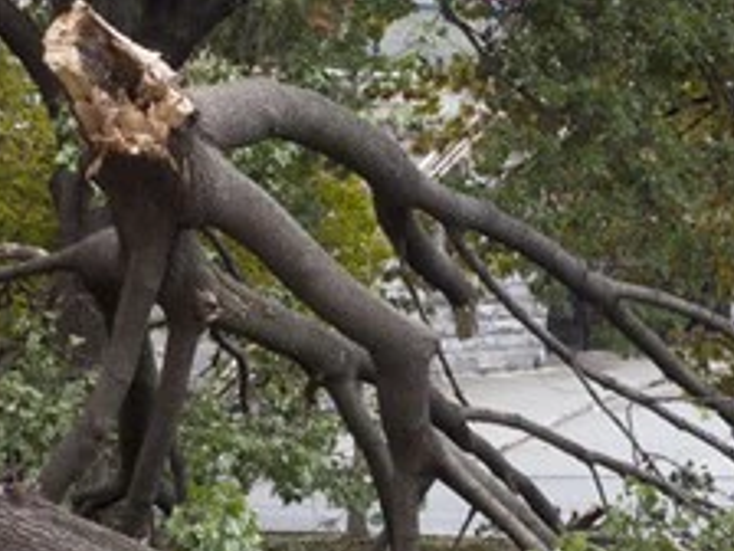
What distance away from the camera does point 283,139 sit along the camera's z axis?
1804 cm

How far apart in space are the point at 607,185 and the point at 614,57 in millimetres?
646

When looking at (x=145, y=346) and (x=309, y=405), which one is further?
(x=309, y=405)

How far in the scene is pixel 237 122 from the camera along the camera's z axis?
1577cm

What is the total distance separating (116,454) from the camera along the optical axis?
64.6ft

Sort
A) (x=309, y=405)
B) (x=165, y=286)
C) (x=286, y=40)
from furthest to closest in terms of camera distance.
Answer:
(x=286, y=40) → (x=309, y=405) → (x=165, y=286)

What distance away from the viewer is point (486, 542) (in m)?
28.4

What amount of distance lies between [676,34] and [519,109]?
995 mm

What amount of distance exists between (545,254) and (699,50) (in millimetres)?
9092

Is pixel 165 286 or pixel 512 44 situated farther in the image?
pixel 512 44

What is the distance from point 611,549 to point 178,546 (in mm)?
1518

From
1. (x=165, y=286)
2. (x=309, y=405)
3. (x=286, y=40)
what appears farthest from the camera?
(x=286, y=40)

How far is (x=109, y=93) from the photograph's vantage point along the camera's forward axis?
14.3m

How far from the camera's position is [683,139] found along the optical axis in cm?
2911

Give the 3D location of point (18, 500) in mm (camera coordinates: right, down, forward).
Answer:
(-890, 573, 14105)

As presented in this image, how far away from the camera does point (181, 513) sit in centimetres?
1674

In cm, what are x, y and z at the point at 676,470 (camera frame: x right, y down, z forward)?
(114, 72, 2024)

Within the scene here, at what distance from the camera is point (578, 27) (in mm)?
27395

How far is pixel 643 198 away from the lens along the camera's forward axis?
27848mm

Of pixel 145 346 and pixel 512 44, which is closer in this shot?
pixel 145 346

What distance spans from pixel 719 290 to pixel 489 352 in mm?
38335

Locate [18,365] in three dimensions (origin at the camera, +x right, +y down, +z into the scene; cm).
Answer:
(-130, 34, 2062)

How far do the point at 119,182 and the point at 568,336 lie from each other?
48.2m
